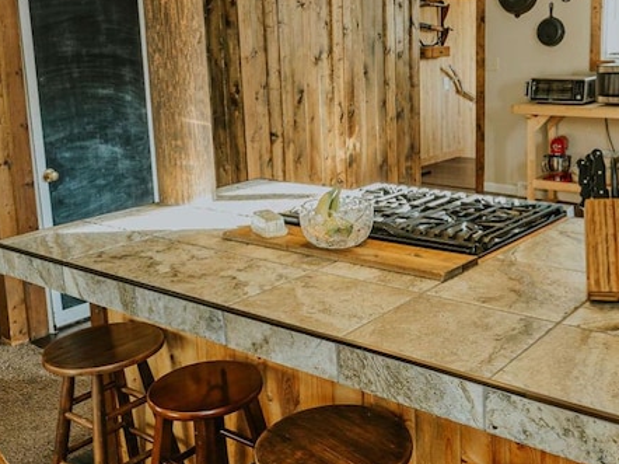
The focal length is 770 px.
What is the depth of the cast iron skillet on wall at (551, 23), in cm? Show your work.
Opposite edges: (550, 3), (550, 48)
True span ≈ 39.2 cm
Span in pixels = 48 - 3 = 45 px
Distance from the camera = focal length · true span / span in pixels = 770 · 39.2 / 45 = 670.8 cm
